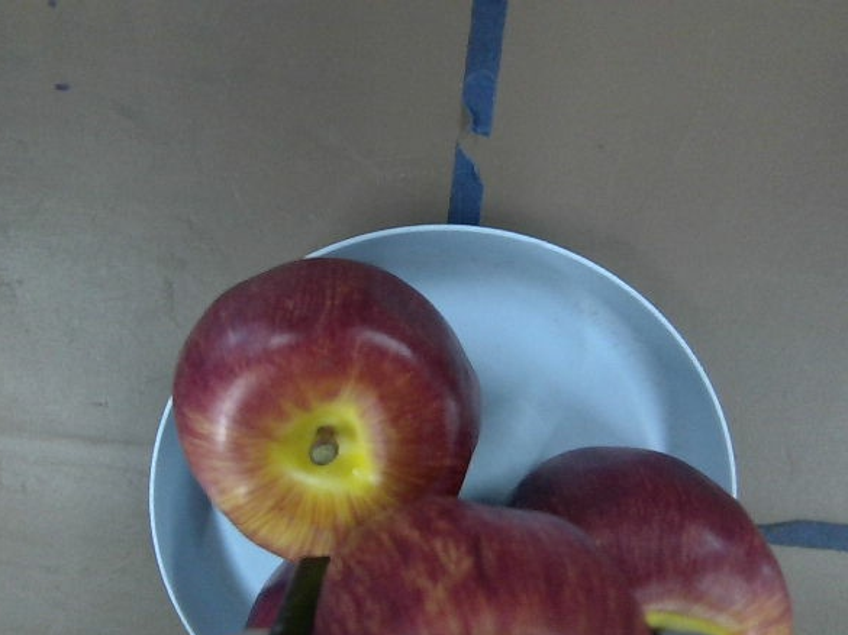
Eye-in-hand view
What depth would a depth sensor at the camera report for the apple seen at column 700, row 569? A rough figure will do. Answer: 160 mm
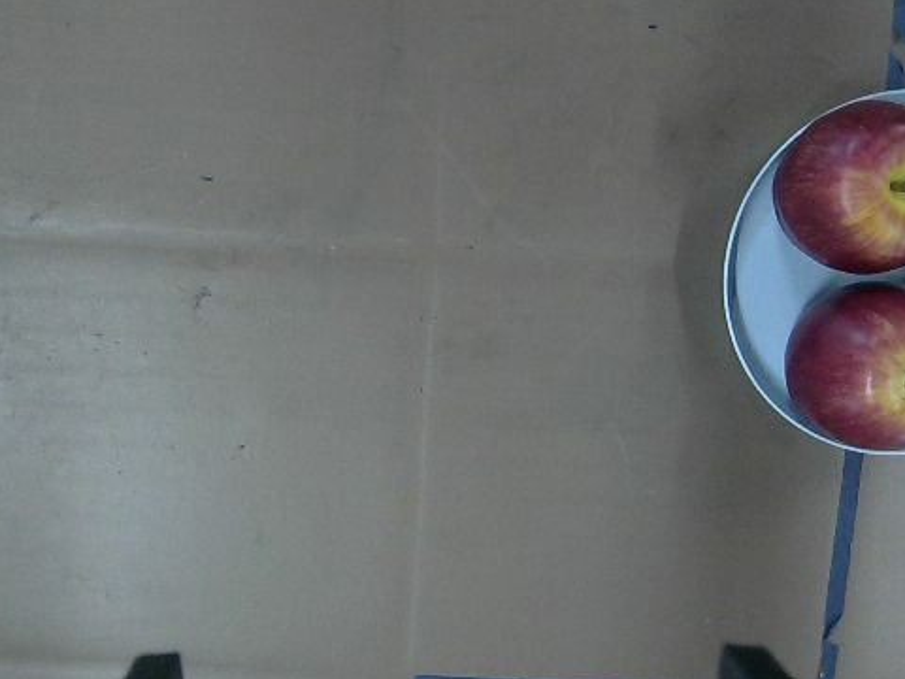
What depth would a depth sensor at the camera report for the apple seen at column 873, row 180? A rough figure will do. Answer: 383 mm
